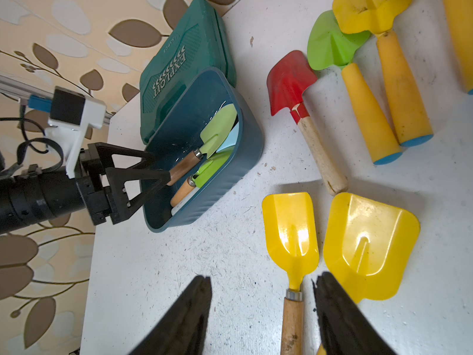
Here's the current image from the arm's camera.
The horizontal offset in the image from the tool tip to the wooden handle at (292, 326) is 3.5 cm to the right.
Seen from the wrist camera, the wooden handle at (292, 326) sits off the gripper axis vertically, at 13.9 cm down.
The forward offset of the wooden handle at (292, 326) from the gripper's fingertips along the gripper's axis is 5.8 cm.
